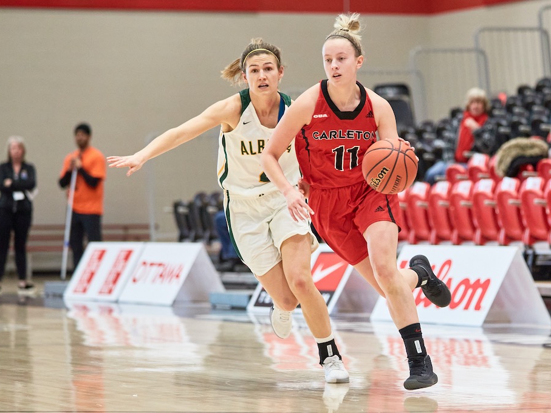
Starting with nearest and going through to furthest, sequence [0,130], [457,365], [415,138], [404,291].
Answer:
[404,291] → [457,365] → [415,138] → [0,130]

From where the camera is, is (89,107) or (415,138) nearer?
(415,138)

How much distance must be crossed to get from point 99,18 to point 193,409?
29.4 meters

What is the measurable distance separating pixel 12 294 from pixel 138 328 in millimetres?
10250

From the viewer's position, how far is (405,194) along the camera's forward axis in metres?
20.7

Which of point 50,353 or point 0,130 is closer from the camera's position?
point 50,353

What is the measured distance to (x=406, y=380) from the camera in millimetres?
8608

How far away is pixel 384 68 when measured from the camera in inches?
1552

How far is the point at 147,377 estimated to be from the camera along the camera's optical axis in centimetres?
999

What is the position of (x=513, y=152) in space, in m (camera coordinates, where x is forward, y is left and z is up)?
(18.40, -2.38, 0.54)

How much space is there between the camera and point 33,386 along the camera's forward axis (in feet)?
30.7

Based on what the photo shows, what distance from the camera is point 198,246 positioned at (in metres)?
21.7

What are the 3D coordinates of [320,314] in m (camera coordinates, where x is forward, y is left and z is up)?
(9.62, -0.23, -0.56)

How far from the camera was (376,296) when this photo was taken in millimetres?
18389

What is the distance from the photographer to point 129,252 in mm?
23675

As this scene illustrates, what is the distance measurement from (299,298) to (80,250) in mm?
16717

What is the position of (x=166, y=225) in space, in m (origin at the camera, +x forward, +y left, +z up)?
(35.88, 2.12, -0.36)

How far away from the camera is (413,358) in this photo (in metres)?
8.78

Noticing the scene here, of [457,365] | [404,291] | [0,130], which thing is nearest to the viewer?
[404,291]

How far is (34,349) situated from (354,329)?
325cm

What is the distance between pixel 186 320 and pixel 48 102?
1945cm

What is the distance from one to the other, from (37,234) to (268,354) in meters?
24.3

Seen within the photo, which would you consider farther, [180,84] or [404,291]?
[180,84]
